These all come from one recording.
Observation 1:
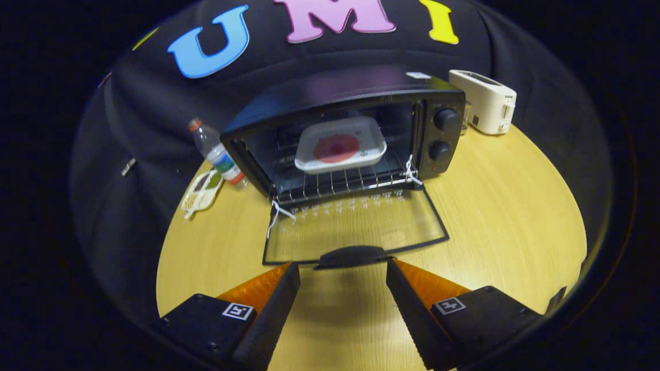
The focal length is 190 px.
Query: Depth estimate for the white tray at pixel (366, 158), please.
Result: ~28.3cm
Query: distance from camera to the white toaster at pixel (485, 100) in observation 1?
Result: ~29.7cm
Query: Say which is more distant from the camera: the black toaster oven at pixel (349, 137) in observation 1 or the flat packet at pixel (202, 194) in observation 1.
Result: the flat packet
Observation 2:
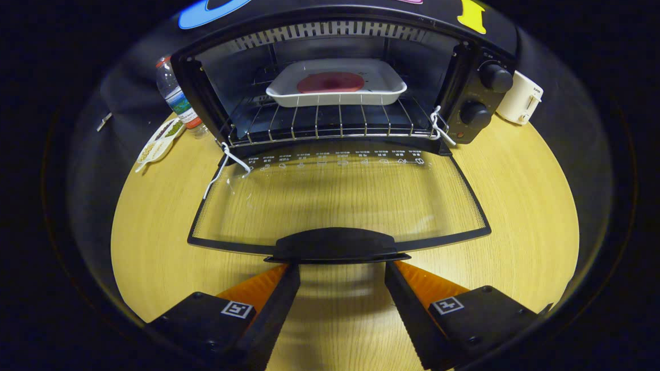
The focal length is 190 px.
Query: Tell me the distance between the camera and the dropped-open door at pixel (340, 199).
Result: ~19.5cm
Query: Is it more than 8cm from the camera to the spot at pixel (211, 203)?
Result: yes
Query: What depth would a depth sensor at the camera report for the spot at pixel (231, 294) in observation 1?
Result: ~8.6cm
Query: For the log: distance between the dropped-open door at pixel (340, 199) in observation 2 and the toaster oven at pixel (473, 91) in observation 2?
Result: ~20.2cm
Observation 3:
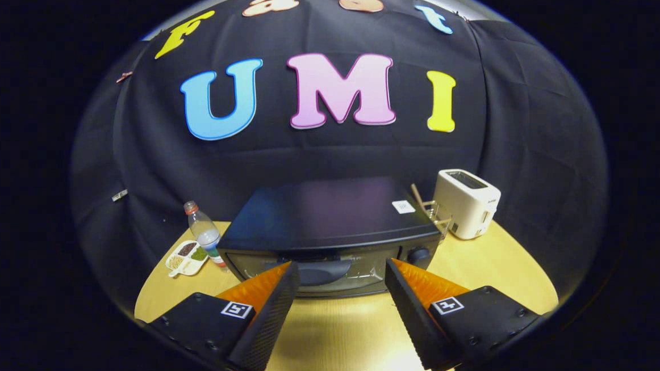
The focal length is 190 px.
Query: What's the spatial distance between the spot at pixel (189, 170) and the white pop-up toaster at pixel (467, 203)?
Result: ~99.9cm
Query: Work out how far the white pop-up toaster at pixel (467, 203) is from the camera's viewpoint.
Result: ~40.7cm
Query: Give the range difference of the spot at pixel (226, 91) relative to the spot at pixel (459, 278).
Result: ~26.3cm
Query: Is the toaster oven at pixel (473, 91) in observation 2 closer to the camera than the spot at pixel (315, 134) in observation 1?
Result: yes
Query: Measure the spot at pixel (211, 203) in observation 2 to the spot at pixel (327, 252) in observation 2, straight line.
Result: ~16.2cm
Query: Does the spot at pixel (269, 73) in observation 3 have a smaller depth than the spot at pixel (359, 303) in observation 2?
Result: no
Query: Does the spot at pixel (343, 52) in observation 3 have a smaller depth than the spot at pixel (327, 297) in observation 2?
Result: no
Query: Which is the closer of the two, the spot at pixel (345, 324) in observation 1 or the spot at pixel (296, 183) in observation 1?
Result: the spot at pixel (345, 324) in observation 1
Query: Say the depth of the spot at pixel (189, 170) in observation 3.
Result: ~61.9cm
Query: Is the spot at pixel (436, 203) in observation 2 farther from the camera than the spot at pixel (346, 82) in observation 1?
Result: no
